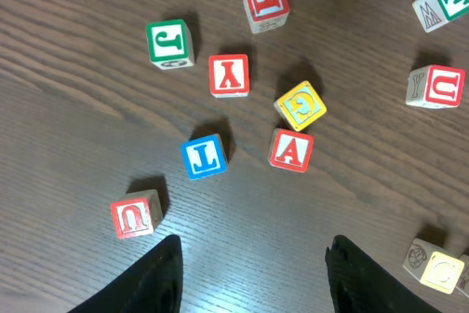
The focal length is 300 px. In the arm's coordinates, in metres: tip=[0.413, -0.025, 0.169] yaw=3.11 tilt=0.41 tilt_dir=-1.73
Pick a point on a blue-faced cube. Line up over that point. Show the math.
Blue-faced cube: at (202, 150)
Where the gripper would land: (241, 173)
Offset right in the image ≈ -0.032 m
Offset up in the image ≈ 0.023 m
Image right, in the arm's axes = (cos(yaw), sin(yaw)) = (cos(3.11), sin(3.11)) = (-1.000, 0.032)
Image up, in the arm's axes = (-sin(yaw), cos(yaw)) = (-0.032, -1.000)
Move = offset right * image right + offset up * image up = -0.032 * (-1.000, 0.032) + 0.023 * (-0.032, -1.000) = (0.031, -0.024) m
Target = tip + move = (0.413, -0.025) + (0.031, -0.024) = (0.444, -0.049) m
Length of the move = sqrt(0.031^2 + (-0.024)^2) = 0.039 m
Lined up already (within 0.02 m)? 0.039 >= 0.02, so no
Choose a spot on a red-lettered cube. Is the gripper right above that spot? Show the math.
Red-lettered cube: at (229, 65)
Where the gripper would land: (241, 173)
Offset right in the image ≈ -0.011 m
Offset up in the image ≈ 0.089 m
Image right, in the arm's axes = (cos(yaw), sin(yaw)) = (cos(3.11), sin(3.11)) = (-1.000, 0.032)
Image up, in the arm's axes = (-sin(yaw), cos(yaw)) = (-0.032, -1.000)
Move = offset right * image right + offset up * image up = -0.011 * (-1.000, 0.032) + 0.089 * (-0.032, -1.000) = (0.008, -0.089) m
Target = tip + move = (0.413, -0.025) + (0.008, -0.089) = (0.421, -0.114) m
Length of the move = sqrt(0.008^2 + (-0.089)^2) = 0.089 m
Lined up (within 0.02 m)? 0.089 >= 0.02, so no
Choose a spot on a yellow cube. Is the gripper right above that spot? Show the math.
Yellow cube: at (300, 106)
Where the gripper would land: (241, 173)
Offset right in the image ≈ 0.045 m
Offset up in the image ≈ 0.058 m
Image right, in the arm's axes = (cos(yaw), sin(yaw)) = (cos(3.11), sin(3.11)) = (-1.000, 0.032)
Image up, in the arm's axes = (-sin(yaw), cos(yaw)) = (-0.032, -1.000)
Move = offset right * image right + offset up * image up = 0.045 * (-1.000, 0.032) + 0.058 * (-0.032, -1.000) = (-0.047, -0.057) m
Target = tip + move = (0.413, -0.025) + (-0.047, -0.057) = (0.366, -0.082) m
Length of the move = sqrt((-0.047)^2 + (-0.057)^2) = 0.074 m
Lined up (within 0.02 m)? 0.074 >= 0.02, so no
